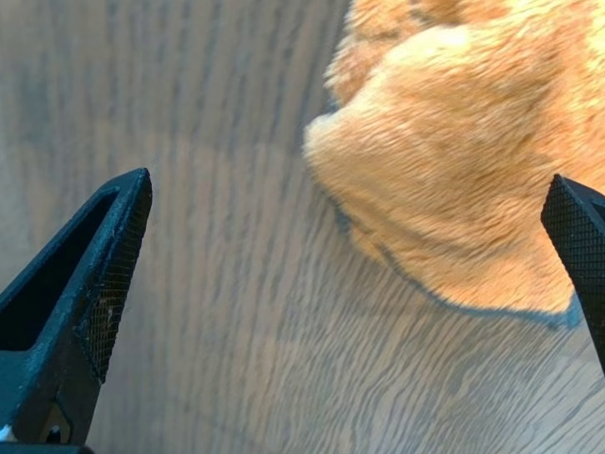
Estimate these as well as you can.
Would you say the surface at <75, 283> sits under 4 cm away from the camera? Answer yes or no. no
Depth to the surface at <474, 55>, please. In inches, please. 4.6 in
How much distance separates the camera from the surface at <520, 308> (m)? 0.207 m
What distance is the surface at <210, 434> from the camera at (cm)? 34.5 cm
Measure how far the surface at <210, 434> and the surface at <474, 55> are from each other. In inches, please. 11.8 in
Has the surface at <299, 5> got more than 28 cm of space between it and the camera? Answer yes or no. no
